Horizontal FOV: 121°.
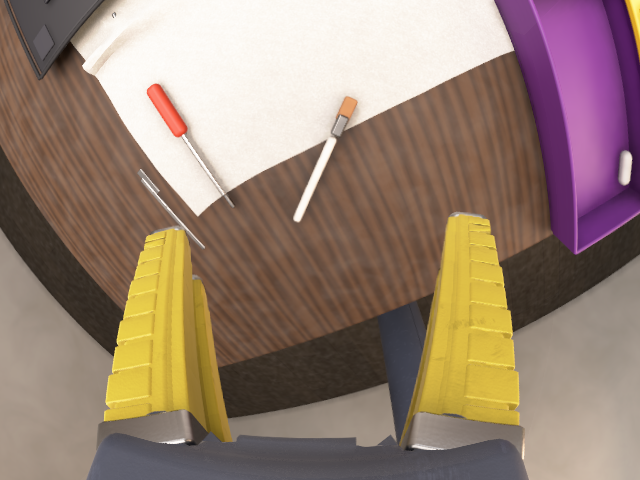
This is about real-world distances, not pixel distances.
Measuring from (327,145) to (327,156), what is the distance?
1.5 centimetres

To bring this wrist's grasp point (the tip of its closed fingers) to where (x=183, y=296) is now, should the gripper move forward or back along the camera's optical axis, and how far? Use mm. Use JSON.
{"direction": "back", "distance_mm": 53}

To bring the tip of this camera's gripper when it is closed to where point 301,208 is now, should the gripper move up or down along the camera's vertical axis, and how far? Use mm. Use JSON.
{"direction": "up", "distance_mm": 54}

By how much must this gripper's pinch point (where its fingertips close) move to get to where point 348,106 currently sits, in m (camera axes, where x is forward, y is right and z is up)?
(0.212, 0.038, 0.177)

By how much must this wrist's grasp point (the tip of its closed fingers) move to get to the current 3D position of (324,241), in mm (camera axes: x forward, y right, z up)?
(336, 9, 6)

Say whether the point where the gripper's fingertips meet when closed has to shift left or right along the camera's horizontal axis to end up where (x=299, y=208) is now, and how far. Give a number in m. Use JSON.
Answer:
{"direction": "left", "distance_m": 0.028}

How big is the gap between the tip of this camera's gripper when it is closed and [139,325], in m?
0.088

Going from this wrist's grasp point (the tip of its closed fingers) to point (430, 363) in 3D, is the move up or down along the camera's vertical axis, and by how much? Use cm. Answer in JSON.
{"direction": "down", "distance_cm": 2.2}

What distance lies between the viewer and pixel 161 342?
74 mm

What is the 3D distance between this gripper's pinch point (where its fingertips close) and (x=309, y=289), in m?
0.396

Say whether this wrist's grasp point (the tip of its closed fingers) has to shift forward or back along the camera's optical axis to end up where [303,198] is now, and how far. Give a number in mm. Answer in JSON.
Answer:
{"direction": "forward", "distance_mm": 285}

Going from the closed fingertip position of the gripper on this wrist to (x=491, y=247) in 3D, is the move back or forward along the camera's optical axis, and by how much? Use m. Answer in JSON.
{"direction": "back", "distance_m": 0.044}

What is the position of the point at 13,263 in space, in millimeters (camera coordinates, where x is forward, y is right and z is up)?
(1360, -2177, -167)

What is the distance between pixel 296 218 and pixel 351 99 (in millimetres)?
189

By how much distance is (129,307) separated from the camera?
8.5 cm

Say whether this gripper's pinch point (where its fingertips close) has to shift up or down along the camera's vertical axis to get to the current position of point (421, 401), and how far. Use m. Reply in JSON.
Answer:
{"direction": "down", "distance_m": 0.027}

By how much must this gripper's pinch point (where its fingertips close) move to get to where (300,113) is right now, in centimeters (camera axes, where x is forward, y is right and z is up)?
(23.2, -2.4, 17.6)

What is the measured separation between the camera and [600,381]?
104.5 cm

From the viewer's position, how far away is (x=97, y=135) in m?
0.384
